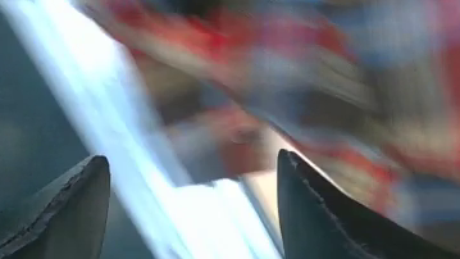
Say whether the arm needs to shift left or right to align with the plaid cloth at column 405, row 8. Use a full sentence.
Horizontally, the plaid cloth at column 405, row 8 is offset from the gripper to the right.

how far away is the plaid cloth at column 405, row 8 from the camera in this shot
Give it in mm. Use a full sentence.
As far as I can tell, the plaid cloth at column 405, row 8 is 289mm from the camera.

